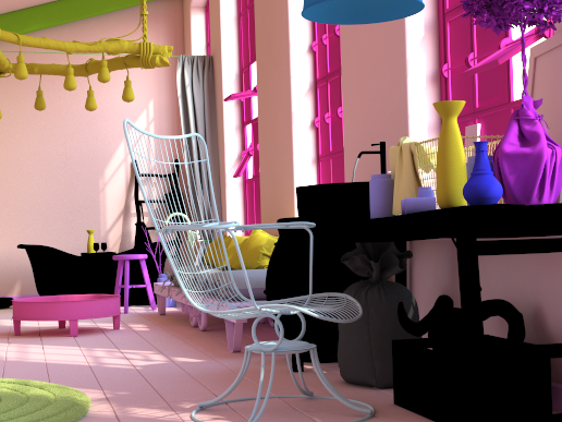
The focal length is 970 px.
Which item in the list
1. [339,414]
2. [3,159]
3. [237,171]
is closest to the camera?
[339,414]

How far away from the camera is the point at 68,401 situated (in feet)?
13.4

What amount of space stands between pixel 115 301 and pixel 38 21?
523 centimetres

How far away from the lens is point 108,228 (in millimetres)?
12000

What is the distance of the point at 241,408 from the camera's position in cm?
414

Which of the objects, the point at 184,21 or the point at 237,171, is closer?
the point at 237,171

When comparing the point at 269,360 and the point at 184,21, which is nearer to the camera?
the point at 269,360

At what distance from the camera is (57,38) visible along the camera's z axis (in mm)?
11916

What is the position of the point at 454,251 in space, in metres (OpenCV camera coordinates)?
(0.86, 0.20, 4.83)

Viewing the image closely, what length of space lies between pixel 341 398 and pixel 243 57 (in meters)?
6.68

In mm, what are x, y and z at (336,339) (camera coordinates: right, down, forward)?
(310, 729, 5486)

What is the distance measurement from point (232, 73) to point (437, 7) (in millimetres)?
4938

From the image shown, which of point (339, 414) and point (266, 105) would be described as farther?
point (266, 105)

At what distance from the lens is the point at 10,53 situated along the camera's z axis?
463 inches

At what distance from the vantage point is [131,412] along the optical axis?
13.4 feet

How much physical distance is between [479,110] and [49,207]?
25.8 ft

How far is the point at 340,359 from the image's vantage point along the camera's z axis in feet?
15.5

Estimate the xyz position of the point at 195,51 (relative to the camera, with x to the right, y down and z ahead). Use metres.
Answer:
(-1.06, -1.95, 11.89)

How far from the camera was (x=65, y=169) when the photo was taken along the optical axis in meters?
11.9

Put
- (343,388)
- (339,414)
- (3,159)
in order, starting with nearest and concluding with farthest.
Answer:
(339,414)
(343,388)
(3,159)

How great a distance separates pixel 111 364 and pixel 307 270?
4.35 feet

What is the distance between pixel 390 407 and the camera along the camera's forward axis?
4.09m

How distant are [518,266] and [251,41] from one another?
19.8 ft
